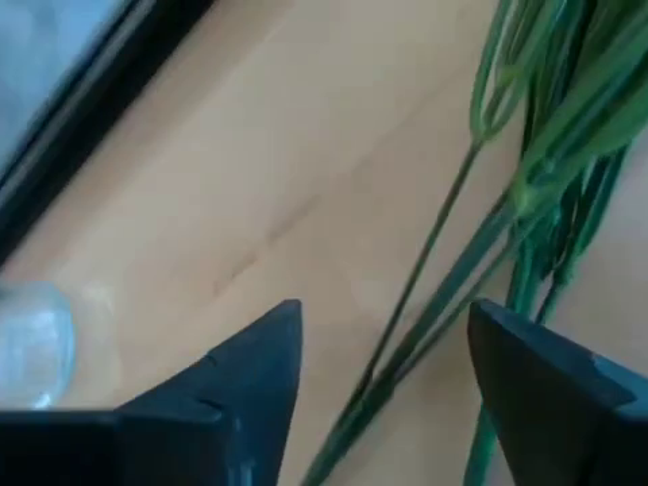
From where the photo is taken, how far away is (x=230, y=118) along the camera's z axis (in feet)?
0.59

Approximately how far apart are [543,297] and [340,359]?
0.223ft

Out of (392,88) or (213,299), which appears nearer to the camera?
(392,88)

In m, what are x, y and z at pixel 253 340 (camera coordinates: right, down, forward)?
(-0.012, 0.017, 0.078)

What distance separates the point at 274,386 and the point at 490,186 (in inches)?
3.26

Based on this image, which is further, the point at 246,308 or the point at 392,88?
the point at 246,308

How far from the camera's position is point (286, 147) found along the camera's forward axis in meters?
0.16

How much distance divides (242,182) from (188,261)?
0.139ft

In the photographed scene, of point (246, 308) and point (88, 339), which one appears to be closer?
point (246, 308)

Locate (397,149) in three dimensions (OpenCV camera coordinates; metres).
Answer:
(0.024, -0.030, 0.140)

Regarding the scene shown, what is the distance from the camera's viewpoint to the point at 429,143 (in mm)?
134

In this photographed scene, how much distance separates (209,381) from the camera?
6.4 cm

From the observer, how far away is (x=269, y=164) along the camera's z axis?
168mm

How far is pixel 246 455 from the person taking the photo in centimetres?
6.3

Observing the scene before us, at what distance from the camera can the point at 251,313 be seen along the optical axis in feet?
0.56

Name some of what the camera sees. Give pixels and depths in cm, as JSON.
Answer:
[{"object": "green stems", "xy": [533, 203], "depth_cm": 11.1}]

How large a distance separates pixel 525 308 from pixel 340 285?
60 millimetres

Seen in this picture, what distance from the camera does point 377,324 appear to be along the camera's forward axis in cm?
14.1
